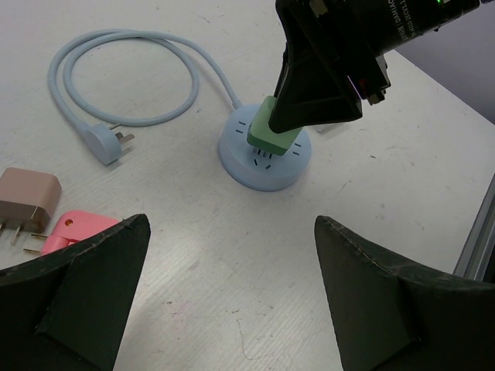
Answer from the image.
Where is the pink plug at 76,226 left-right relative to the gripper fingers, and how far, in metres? Just about 0.131 metres left.
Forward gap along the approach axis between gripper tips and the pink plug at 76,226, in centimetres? Still 5.0 centimetres.
